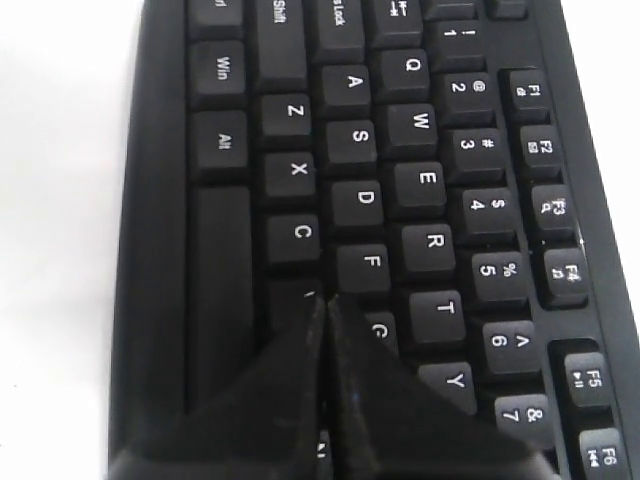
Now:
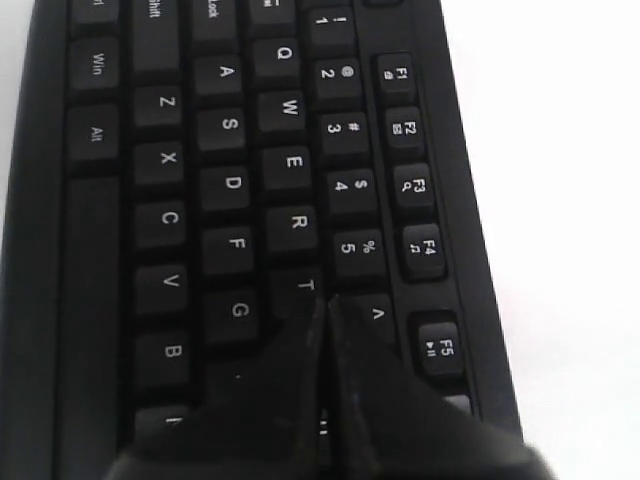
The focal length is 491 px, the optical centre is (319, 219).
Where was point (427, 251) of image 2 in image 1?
[570, 276]
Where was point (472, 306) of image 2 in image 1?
[614, 335]
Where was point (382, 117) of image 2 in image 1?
[516, 134]
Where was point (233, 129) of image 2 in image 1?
[363, 141]
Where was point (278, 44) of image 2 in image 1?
[407, 55]
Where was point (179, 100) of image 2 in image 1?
[308, 109]
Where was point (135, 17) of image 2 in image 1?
[259, 21]
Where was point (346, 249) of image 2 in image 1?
[486, 271]
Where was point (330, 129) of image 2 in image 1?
[463, 145]
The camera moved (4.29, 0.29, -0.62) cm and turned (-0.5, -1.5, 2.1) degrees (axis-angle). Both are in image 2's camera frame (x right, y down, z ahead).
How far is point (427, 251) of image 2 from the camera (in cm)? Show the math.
In image 1: (570, 276)
Lens distortion: small
Without the rotation = (570, 276) rotated by (0.5, 1.5, -2.1) degrees = (588, 263)
Parallax in x = 588 - 427 = 161 px
Pixels from centre = 588 - 319 = 269 px
Depth = (focal length · move right - pixels from centre · move ahead) / parallax = (491 · 4.29 - 269 · (-0.62)) / 161 = (2106.39 - (-166.78)) / 161 = 2273.17 / 161 = 14.1 cm
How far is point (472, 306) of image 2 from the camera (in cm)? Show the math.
In image 1: (614, 335)
Lens distortion: small
Without the rotation = (614, 335) rotated by (0.5, 1.5, -2.1) degrees = (635, 321)
Parallax in x = 635 - 472 = 163 px
Pixels from centre = 635 - 319 = 316 px
Depth = (focal length · move right - pixels from centre · move ahead) / parallax = (491 · 4.29 - 316 · (-0.62)) / 163 = (2106.39 - (-195.92)) / 163 = 2302.31 / 163 = 14.1 cm
